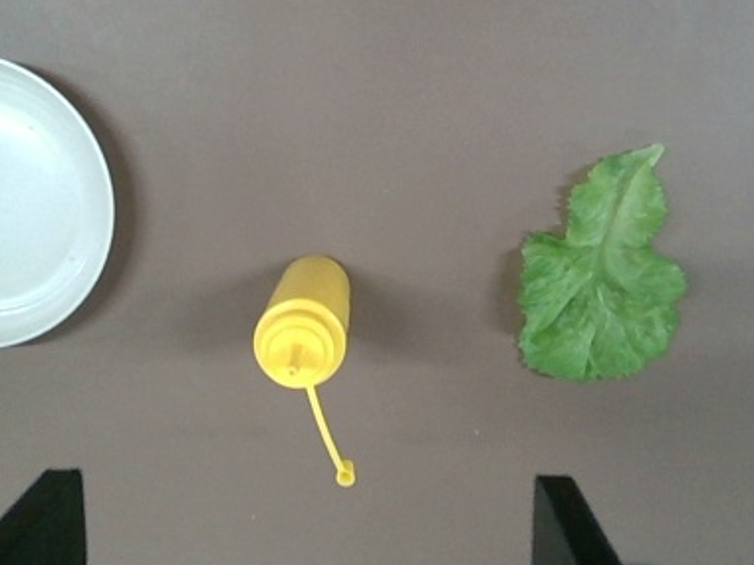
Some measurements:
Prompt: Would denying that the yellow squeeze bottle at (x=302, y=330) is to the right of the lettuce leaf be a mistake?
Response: no

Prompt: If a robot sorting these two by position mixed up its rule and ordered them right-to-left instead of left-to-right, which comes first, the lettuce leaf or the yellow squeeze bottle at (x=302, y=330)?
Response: the lettuce leaf

